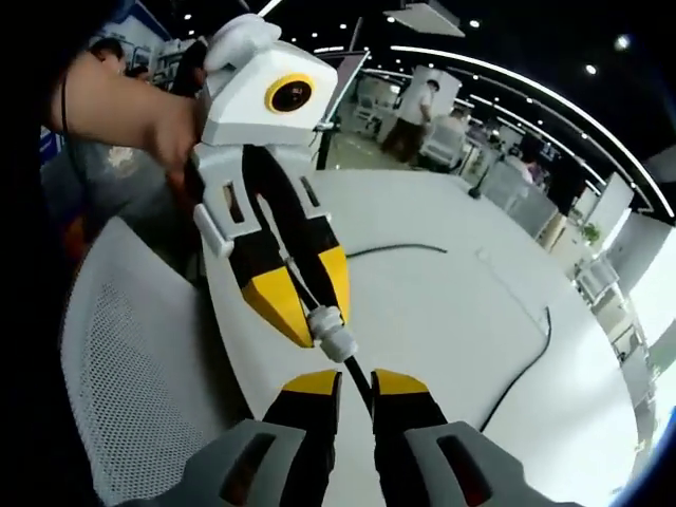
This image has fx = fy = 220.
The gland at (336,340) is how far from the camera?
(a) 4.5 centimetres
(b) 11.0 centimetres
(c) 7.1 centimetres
b
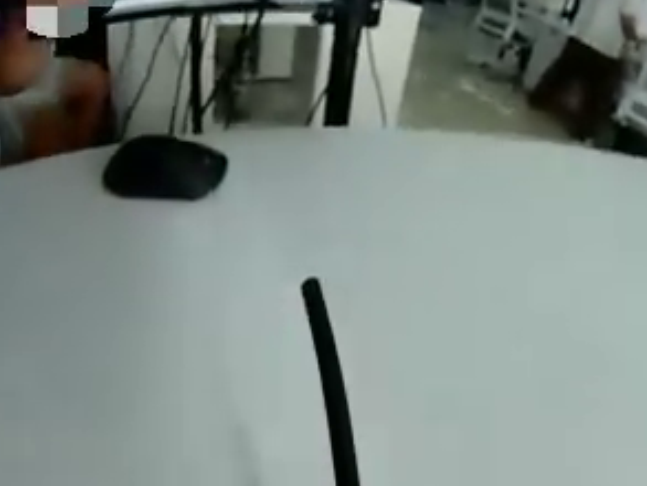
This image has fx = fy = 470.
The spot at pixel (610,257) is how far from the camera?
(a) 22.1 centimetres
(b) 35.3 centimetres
b
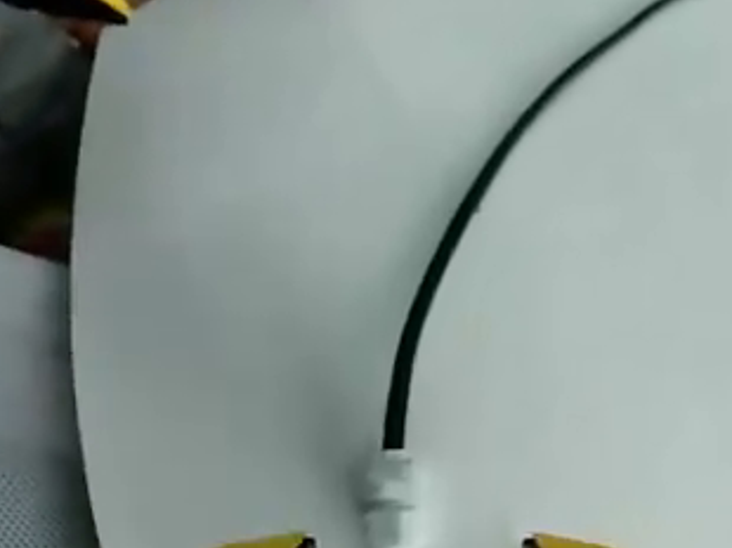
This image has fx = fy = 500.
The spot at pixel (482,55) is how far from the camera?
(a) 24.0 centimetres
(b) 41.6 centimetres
a
